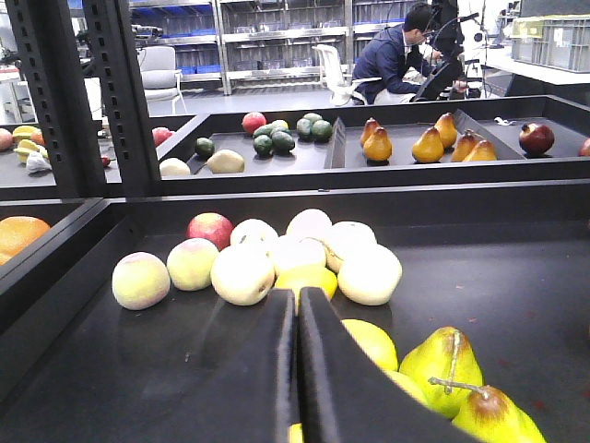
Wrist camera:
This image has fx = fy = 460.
Q: Checking alignment with the lemon located at column 373, row 341: does the arm go left or right? Use a full sentence.
A: To line up with the lemon located at column 373, row 341, the gripper must shift right.
Q: Depth of the lemon located at column 373, row 341 from the viewer? Use a full sentence.
A: Relative to the camera, the lemon located at column 373, row 341 sits at a depth of 0.455 m.
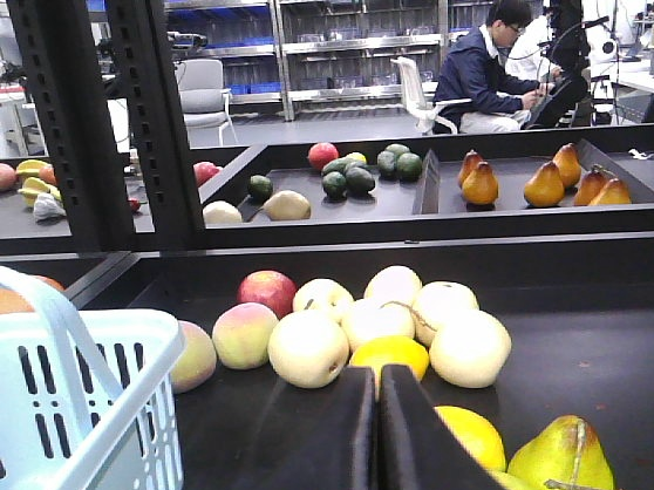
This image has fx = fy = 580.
Q: Checking alignment with the basket located at column 92, row 465: does the arm go left or right? Use a full sentence.
A: To line up with the basket located at column 92, row 465, the gripper must shift left.
Q: Depth of the lemon located at column 475, row 433 from the viewer? Use a full sentence.
A: Relative to the camera, the lemon located at column 475, row 433 sits at a depth of 0.454 m.
